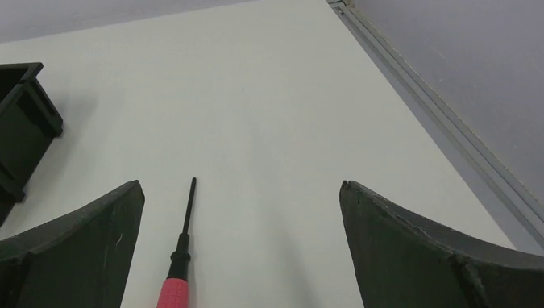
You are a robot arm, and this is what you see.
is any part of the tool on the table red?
yes, its handle is red.

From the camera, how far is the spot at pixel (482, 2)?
35.9 cm.

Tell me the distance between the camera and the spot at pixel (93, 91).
43.7 cm.

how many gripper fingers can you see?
two

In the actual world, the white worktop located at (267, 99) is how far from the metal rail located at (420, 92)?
19.7 cm.

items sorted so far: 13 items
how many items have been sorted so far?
13 items

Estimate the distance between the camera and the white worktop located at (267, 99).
41.5 cm.

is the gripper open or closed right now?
it's open

